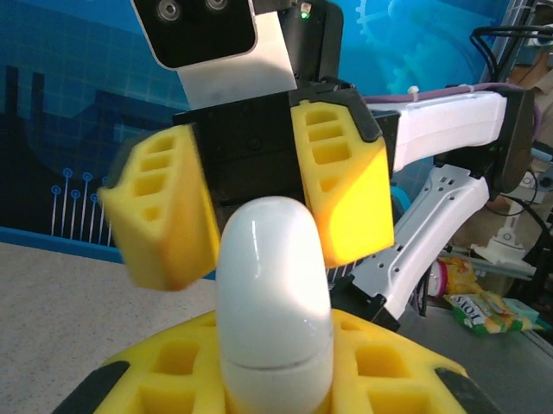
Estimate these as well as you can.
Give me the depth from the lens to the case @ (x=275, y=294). 2.1 inches
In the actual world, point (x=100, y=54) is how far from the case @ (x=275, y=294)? 26.9 inches
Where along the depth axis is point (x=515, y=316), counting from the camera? 28.0 inches
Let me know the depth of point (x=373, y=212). 3.7 inches
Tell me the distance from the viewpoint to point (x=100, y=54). 23.2 inches
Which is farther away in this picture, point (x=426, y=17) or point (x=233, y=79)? Point (x=426, y=17)
